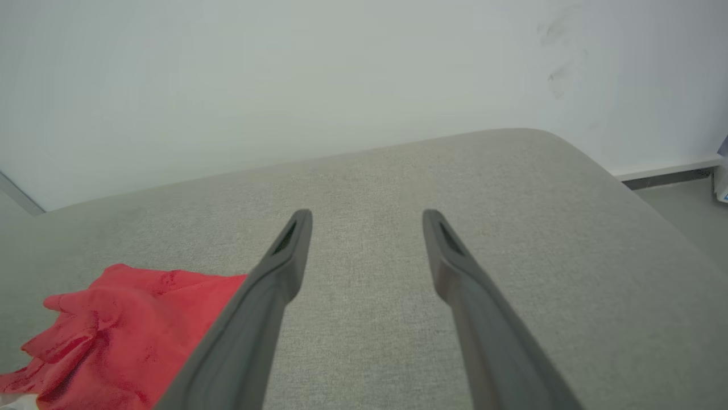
the spot at [611, 139] behind the spot at [164, 318] (depth)	0.422 m.
spatial distance the spot at [559, 169] to the spot at [611, 139]	0.458 m.
the spot at [177, 240] depth	0.367 m.
